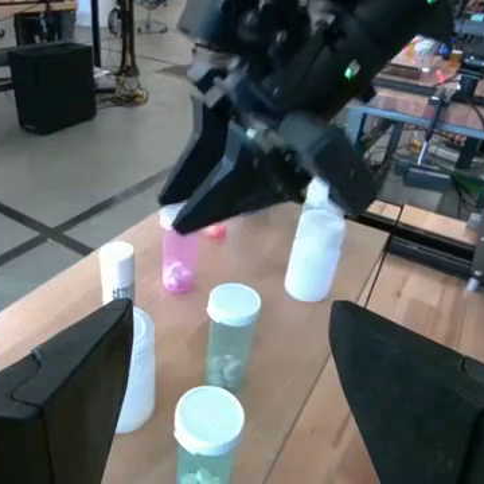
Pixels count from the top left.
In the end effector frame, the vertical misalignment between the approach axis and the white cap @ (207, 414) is six centimetres down.
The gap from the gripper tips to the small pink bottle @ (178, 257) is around twenty centimetres.
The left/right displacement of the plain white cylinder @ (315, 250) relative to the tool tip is seven centimetres to the right.
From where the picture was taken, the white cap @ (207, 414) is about sixteen centimetres away.
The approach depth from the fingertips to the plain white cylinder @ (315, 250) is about eighteen centimetres.
